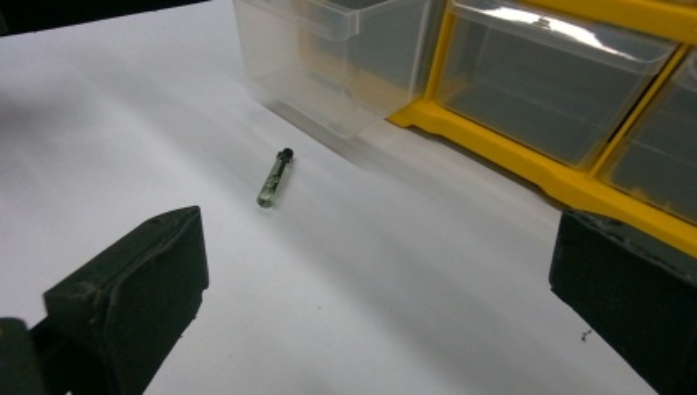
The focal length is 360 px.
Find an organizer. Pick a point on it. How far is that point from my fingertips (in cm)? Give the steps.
Where the fingertips would meet: at (376, 218), depth ≈ 11.2 cm
Organizer: at (548, 74), depth ≈ 20.8 cm
Ahead = object depth - fingertip depth = 20.8 - 11.2 = 9.6 cm
Right of the fingertips ≈ 10.9 cm
Down from the fingertips ≈ -7.8 cm
Total distance = √(ahead² + right² + down²) = √(9.6² + 10.9² + (-7.8)²) = 16.5 cm
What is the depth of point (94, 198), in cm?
21.3
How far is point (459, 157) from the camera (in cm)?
26.9
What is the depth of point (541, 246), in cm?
21.2
